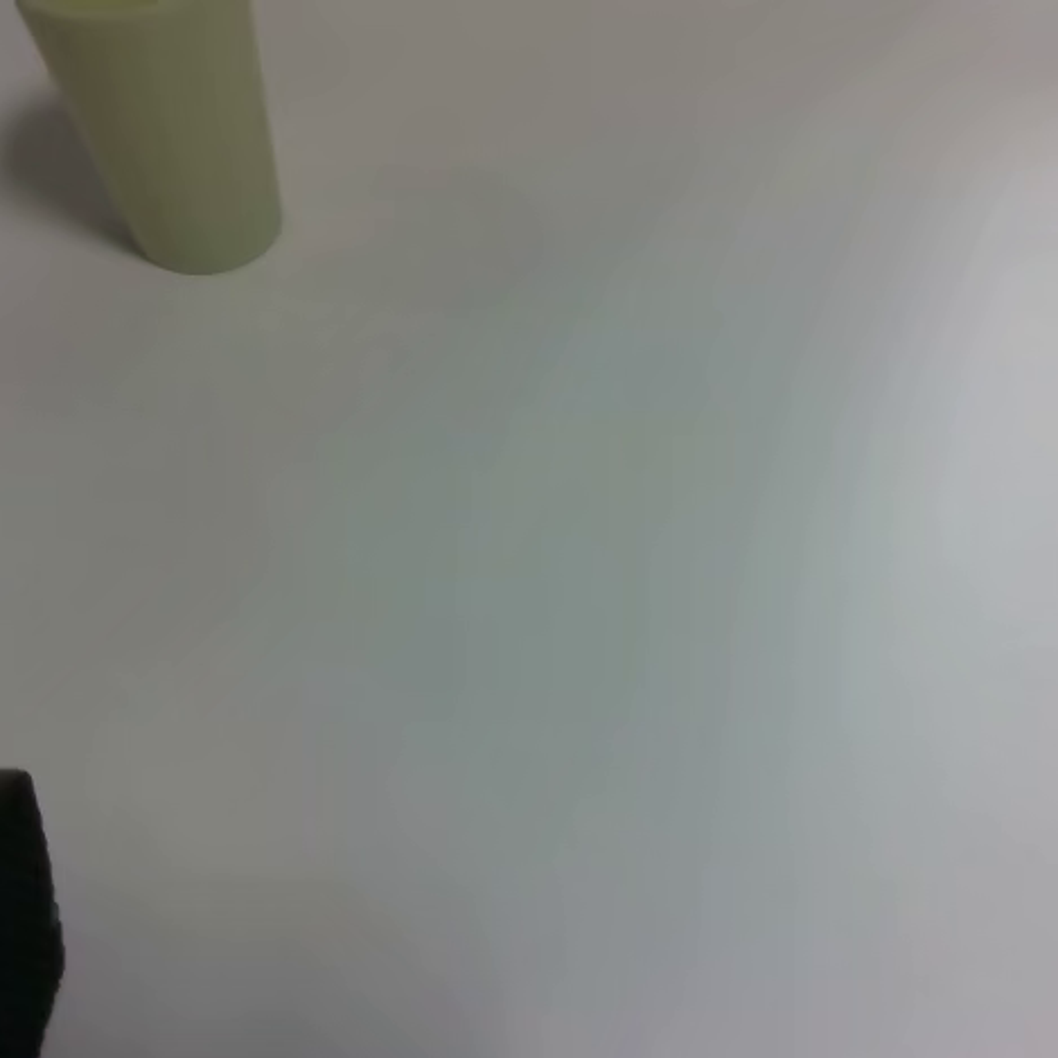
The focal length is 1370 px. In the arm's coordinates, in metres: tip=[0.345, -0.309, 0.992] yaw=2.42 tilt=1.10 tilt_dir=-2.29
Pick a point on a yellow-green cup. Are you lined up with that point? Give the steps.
Yellow-green cup: pixel (165, 125)
Where the gripper would land if it went straight down: below the picture
Error right in the picture ≈ -0.124 m
Error up in the picture ≈ 0.318 m
Picture right, in the arm's axes = (cos(yaw), sin(yaw)) = (cos(2.42), sin(2.42)) = (-0.751, 0.661)
Picture up, in the arm's axes = (-sin(yaw), cos(yaw)) = (-0.661, -0.751)
Move = error right * picture right + error up * picture up = -0.124 * (-0.751, 0.661) + 0.318 * (-0.661, -0.751) = (-0.117, -0.321) m
Goal = tip + move = (0.345, -0.309) + (-0.117, -0.321) = (0.228, -0.630) m
Length of the move = sqrt((-0.117)^2 + (-0.321)^2) = 0.342 m
Lined up (within 0.02 m)? 0.342 >= 0.02, so no
